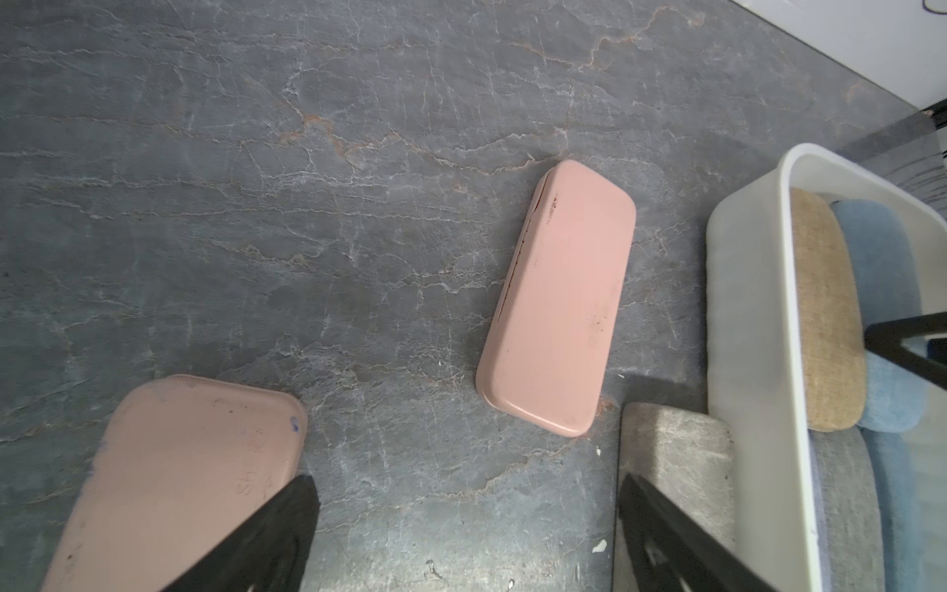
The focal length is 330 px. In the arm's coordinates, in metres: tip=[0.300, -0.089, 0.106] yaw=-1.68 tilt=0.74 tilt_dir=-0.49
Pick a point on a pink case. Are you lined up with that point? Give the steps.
Pink case: pixel (540, 371)
Going straight down, the gripper lands at: (413, 431)
Error right in the picture ≈ 0.067 m
Error up in the picture ≈ 0.031 m
Picture right, in the arm's axes = (cos(yaw), sin(yaw)) = (cos(-1.68), sin(-1.68)) = (-0.109, -0.994)
Picture up, in the arm's axes = (-sin(yaw), cos(yaw)) = (0.994, -0.109)
Move = error right * picture right + error up * picture up = 0.067 * (-0.109, -0.994) + 0.031 * (0.994, -0.109) = (0.024, -0.070) m
New position = tip + move = (0.300, -0.089) + (0.024, -0.070) = (0.324, -0.159) m
Length of the move = sqrt(0.024^2 + (-0.070)^2) = 0.074 m
Lined up (within 0.02 m)? 0.074 >= 0.02, so no
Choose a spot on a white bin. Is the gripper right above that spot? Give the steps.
White bin: pixel (754, 356)
Going straight down, the gripper lands at: (413, 431)
Error right in the picture ≈ 0.221 m
Error up in the picture ≈ 0.039 m
Picture right, in the arm's axes = (cos(yaw), sin(yaw)) = (cos(-1.68), sin(-1.68)) = (-0.109, -0.994)
Picture up, in the arm's axes = (-sin(yaw), cos(yaw)) = (0.994, -0.109)
Move = error right * picture right + error up * picture up = 0.221 * (-0.109, -0.994) + 0.039 * (0.994, -0.109) = (0.015, -0.224) m
New position = tip + move = (0.300, -0.089) + (0.015, -0.224) = (0.315, -0.313) m
Length of the move = sqrt(0.015^2 + (-0.224)^2) = 0.225 m
Lined up (within 0.02 m)? 0.225 >= 0.02, so no
